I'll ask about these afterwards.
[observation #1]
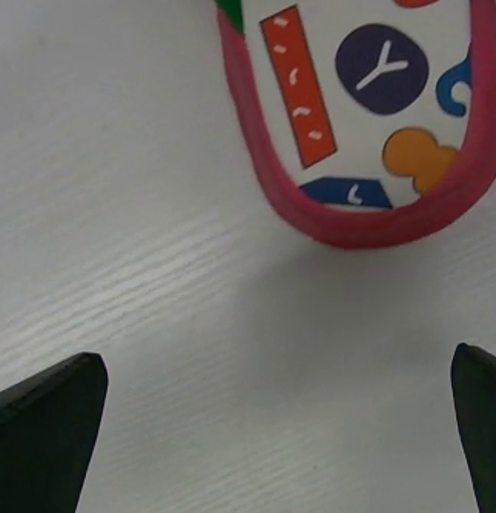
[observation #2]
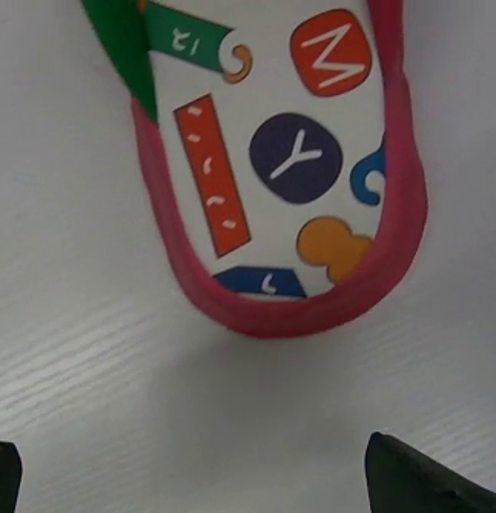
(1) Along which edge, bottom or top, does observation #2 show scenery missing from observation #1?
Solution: top
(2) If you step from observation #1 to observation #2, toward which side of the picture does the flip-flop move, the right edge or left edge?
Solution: left edge
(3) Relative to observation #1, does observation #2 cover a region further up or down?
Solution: up
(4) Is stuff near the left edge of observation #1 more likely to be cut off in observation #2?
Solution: yes
